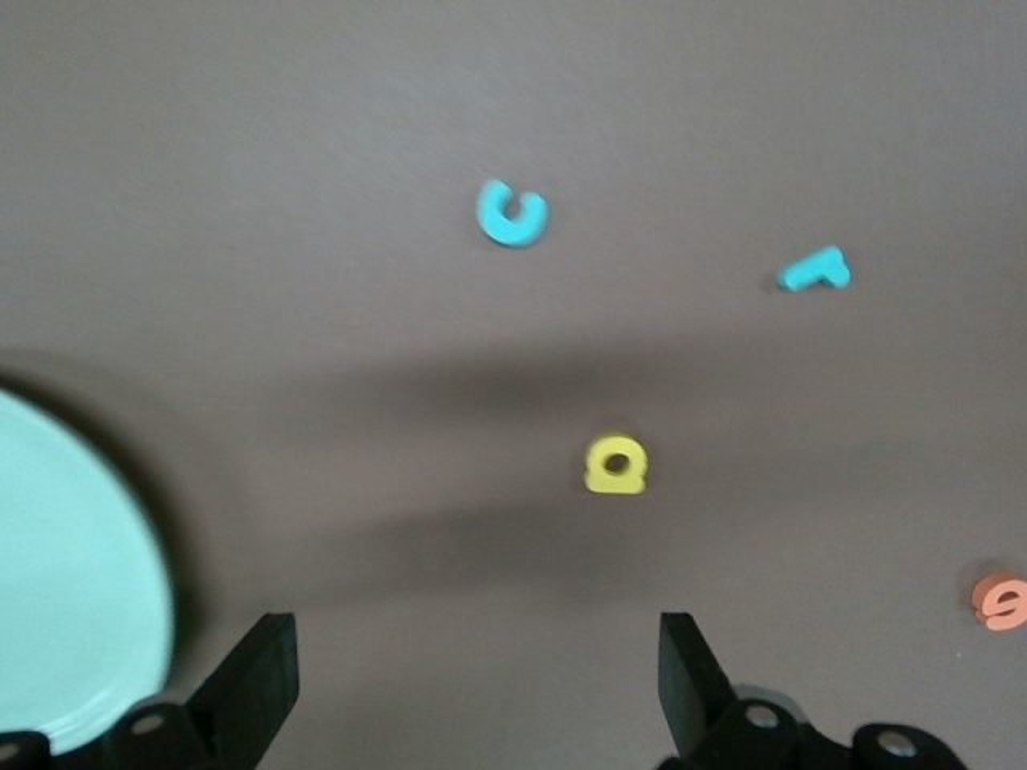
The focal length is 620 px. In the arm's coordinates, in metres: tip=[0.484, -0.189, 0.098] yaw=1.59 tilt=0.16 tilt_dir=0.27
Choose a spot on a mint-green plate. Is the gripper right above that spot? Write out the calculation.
Mint-green plate: pixel (64, 563)
Spot straight below the gripper: (483, 476)
Offset right in the image ≈ -0.178 m
Offset up in the image ≈ -0.029 m
Image right, in the arm's axes = (cos(yaw), sin(yaw)) = (cos(1.59), sin(1.59)) = (-0.019, 1.000)
Image up, in the arm's axes = (-sin(yaw), cos(yaw)) = (-1.000, -0.019)
Move = offset right × image right + offset up × image up = -0.178 × (-0.019, 1.000) + (-0.029) × (-1.000, -0.019) = (0.032, -0.177) m
New position = tip + move = (0.484, -0.189) + (0.032, -0.177) = (0.516, -0.366) m
Distance to move = √(0.032² + (-0.177)²) = 0.180 m
Lined up (within 0.02 m)? 0.180 ≥ 0.02, so no
